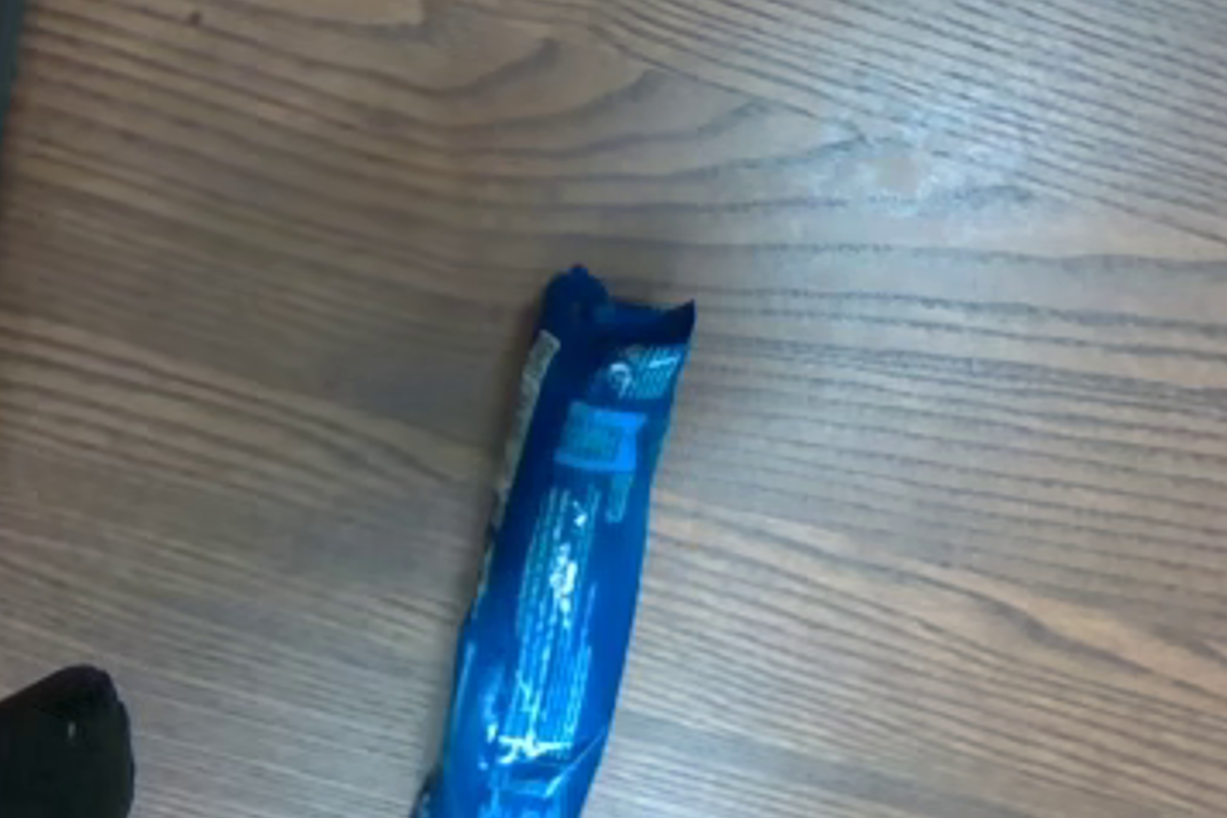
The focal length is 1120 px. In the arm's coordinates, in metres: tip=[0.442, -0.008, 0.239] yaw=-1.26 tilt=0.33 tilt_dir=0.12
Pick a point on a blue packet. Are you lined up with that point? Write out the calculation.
Blue packet: pixel (610, 348)
Going straight down, the gripper lands at: (649, 367)
Error right in the image ≈ -0.011 m
Error up in the image ≈ 0.005 m
Image right, in the arm's axes = (cos(yaw), sin(yaw)) = (cos(-1.26), sin(-1.26)) = (0.306, -0.952)
Image up, in the arm's axes = (-sin(yaw), cos(yaw)) = (0.952, 0.306)
Move = error right · image right + error up · image up = -0.011 · (0.306, -0.952) + 0.005 · (0.952, 0.306) = (0.001, 0.012) m
New position = tip + move = (0.442, -0.008) + (0.001, 0.012) = (0.443, 0.004) m
Distance to move = √(0.001² + 0.012²) = 0.012 m
Lined up (within 0.02 m)? 0.012 < 0.02, so yes
